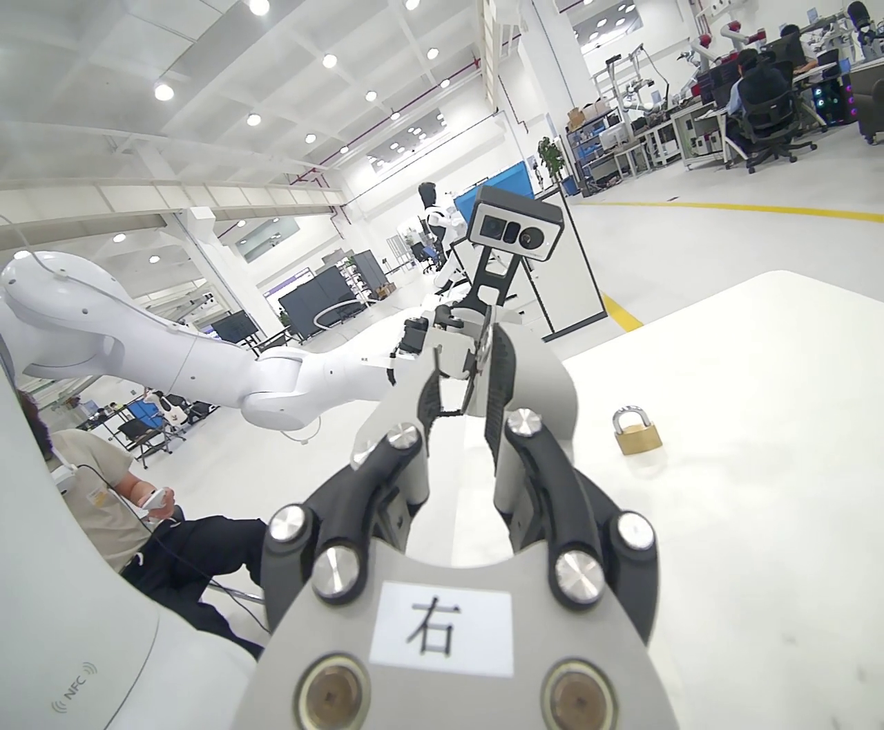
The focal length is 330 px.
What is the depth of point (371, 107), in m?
5.639
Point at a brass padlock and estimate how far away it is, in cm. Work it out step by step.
Position in the image: (637, 440)
Endpoints: (615, 437), (652, 423)
Apparent size = √((652 − 615)² + (437 − 423)²) = 40 px
Actual size ≈ 4.3 cm
Depth = focal length × actual size ÷ apparent size = 330 × 4.3 ÷ 40 = 35.5 cm
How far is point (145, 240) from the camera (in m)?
4.799
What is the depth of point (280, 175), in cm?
632.1
